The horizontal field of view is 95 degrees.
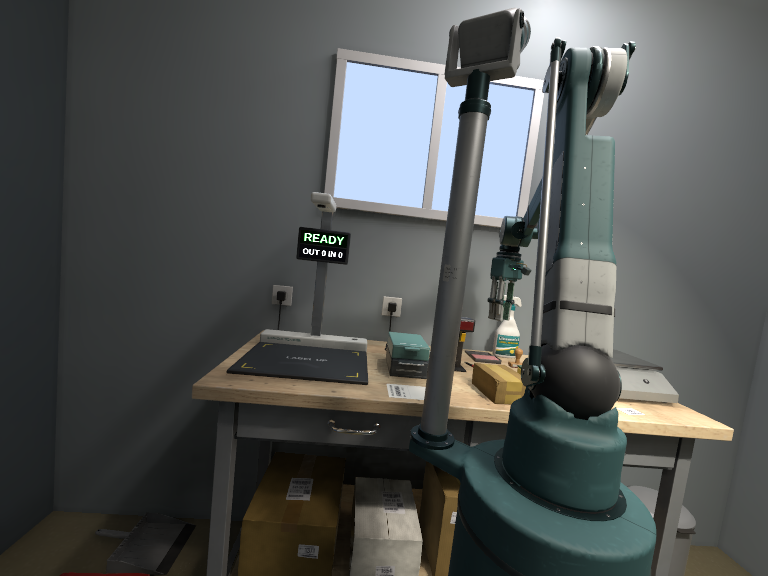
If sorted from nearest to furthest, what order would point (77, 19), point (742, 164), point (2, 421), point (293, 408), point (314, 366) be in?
point (293, 408)
point (314, 366)
point (2, 421)
point (77, 19)
point (742, 164)

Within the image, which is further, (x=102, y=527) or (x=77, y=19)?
(x=102, y=527)

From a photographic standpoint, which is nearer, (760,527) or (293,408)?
(293,408)

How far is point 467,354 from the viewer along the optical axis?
1496mm

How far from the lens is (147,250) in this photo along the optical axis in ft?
4.831

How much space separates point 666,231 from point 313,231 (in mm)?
1592

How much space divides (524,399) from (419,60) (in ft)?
4.680

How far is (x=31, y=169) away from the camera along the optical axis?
1286mm

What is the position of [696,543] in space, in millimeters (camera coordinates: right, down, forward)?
(1587, 1297, 1782)

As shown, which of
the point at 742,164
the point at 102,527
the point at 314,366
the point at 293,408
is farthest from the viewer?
the point at 742,164

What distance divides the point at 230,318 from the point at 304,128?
86.7 centimetres

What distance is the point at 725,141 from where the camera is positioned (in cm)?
159.1

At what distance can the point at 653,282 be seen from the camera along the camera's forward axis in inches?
64.29

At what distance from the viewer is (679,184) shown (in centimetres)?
159.6

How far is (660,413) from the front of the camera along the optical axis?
1059 millimetres

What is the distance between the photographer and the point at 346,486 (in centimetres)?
156.0

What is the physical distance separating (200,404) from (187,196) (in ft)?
2.952

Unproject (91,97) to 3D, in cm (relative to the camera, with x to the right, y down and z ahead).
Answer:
(-116.9, -76.1, 140.3)

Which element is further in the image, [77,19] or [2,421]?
[77,19]

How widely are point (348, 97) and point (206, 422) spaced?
1.532 metres

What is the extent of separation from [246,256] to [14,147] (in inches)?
32.58

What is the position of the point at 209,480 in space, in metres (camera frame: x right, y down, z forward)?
(-0.788, 0.869, 1.584)

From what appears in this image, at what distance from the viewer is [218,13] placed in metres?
1.404
